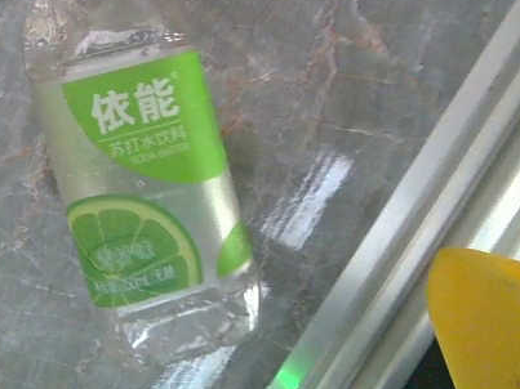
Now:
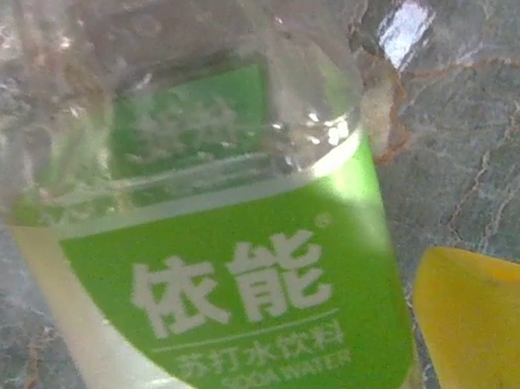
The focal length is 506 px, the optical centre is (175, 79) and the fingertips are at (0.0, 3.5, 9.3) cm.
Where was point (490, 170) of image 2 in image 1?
[283, 143]
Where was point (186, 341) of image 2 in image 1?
[114, 135]
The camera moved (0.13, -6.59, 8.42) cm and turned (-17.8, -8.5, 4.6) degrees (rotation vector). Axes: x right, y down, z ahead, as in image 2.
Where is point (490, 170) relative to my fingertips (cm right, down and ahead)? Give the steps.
Same point in image 1: (283, 143)
Lens distortion: small
Corrected for the turn = (283, 143) rotated by (17.8, 8.5, -4.6) degrees = (366, -29)
Shift in y = -29 - 170 = -199 px
Pixels from centre = -29 - 79 = -108 px
Depth = (focal length * move down - pixels from centre * move ahead) / shift = (506 * (-6.59) - (-108) * 8.42) / (-199) = (-3334.54 - (-909.36)) / (-199) = -2425.18 / (-199) = 12.2 cm
Right of the camera = (x - centre x) * depth / focal length = (490 - 175) * 12.2 / 506 = 7.6 cm
Down from the camera = (y - centre y) * depth / focal length = (170 - 79) * 12.2 / 506 = 2.2 cm
From the fingertips = (right, down, depth) - fingertips = (7.6, 2.2, 12.2) - (0.0, 3.5, 9.3) = (7.6, -1.3, 2.9) cm
Between the fingers? no
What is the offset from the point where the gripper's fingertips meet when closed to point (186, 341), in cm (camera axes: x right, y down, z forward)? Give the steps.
Same point in image 1: (114, 135)
Lens distortion: small
Corrected for the turn = (114, 135) rotated by (17.8, 8.5, -4.6) degrees = (188, -22)
Shift in y = -22 - 341 = -363 px
Pixels from centre = -22 - 79 = -101 px
Depth = (focal length * move down - pixels from centre * move ahead) / shift = (506 * (-6.59) - (-101) * 8.42) / (-363) = (-3334.54 - (-850.42)) / (-363) = -2484.12 / (-363) = 6.8 cm
Right of the camera = (x - centre x) * depth / focal length = (186 - 175) * 6.8 / 506 = 0.1 cm
Down from the camera = (y - centre y) * depth / focal length = (341 - 79) * 6.8 / 506 = 3.5 cm
From the fingertips = (right, down, depth) - fingertips = (0.1, 3.5, 6.8) - (0.0, 3.5, 9.3) = (0.1, 0.0, -2.5) cm
Between the fingers? maybe
